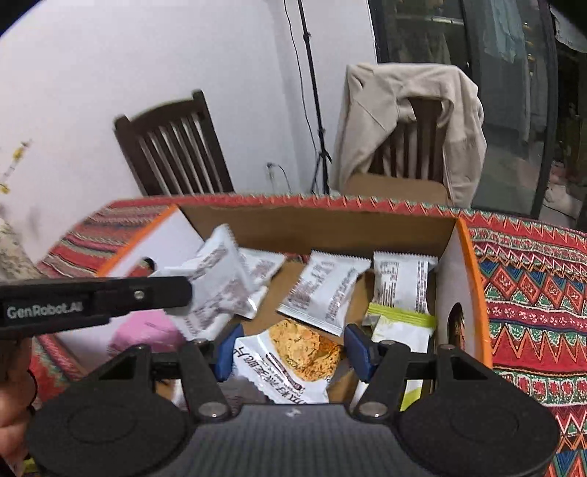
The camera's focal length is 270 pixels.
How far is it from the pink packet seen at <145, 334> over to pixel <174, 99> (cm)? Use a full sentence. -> The pink packet seen at <145, 334> and pixel <174, 99> are 92.6 centimetres apart.
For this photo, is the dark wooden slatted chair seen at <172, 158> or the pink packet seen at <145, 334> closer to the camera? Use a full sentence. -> Comparing how far the dark wooden slatted chair seen at <172, 158> and the pink packet seen at <145, 334> are from the camera, the nearer is the pink packet.
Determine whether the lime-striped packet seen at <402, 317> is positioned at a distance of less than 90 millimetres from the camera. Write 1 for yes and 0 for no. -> 0
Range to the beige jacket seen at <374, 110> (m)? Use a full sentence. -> Measured from the camera, the beige jacket seen at <374, 110> is 0.829 metres away.
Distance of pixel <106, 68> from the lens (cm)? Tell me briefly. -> The distance from the camera to pixel <106, 68> is 49.9 centimetres.
